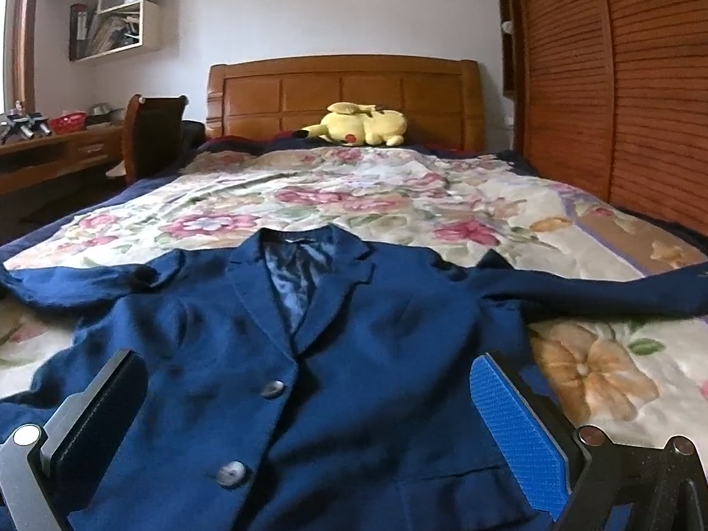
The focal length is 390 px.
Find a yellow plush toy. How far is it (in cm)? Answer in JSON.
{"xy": [350, 123], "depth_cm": 162.9}
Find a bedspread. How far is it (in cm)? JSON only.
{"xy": [610, 368], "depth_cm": 27.1}
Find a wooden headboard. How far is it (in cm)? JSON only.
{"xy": [261, 98], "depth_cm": 186.7}
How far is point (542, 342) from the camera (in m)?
0.325
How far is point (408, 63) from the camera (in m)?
1.745
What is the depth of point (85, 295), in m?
0.395
